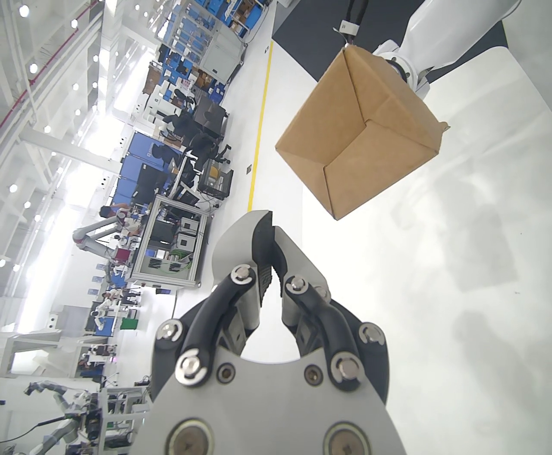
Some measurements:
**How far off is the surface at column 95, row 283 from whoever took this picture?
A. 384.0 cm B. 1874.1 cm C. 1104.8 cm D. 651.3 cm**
D

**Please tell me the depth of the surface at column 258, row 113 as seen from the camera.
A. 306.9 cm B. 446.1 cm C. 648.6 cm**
A

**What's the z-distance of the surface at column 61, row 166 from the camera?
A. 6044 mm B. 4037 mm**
A

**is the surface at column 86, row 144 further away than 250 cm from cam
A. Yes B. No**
A

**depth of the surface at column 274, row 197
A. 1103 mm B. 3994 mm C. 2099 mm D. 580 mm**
C

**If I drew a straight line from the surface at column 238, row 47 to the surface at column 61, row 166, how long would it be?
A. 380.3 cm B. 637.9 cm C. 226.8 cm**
B

